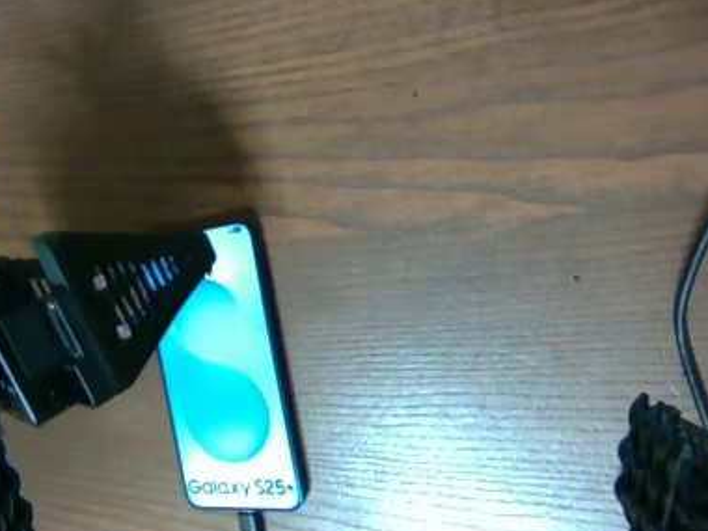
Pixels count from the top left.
1. Estimate the left/right move needed to align the gripper with the phone at pixel 222,360. In cm, please. Don't use digits.
Left by four centimetres.
2. What's the depth to the phone at pixel 222,360? In cm, please. Don't use digits.
Thirty-three centimetres.
